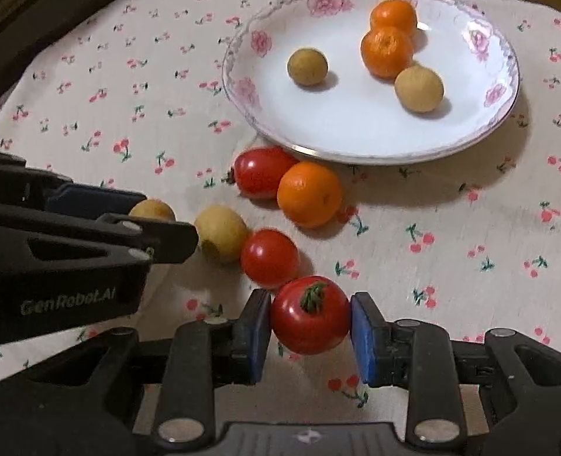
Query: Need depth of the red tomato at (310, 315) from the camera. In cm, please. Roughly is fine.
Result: It's 13 centimeters away.
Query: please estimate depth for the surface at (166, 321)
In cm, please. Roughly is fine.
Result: The camera is 21 centimeters from the surface at (166, 321).
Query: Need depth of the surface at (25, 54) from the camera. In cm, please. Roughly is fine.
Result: 34 centimeters from the camera.
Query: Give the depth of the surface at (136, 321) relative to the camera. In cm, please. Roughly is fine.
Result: Somewhere near 22 centimeters.
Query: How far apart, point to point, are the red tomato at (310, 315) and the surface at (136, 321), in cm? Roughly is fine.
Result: I get 12 centimeters.
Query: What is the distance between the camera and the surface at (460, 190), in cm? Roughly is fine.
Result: The camera is 22 centimeters from the surface at (460, 190).
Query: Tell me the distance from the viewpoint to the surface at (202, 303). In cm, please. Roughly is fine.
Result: The depth is 22 centimeters.
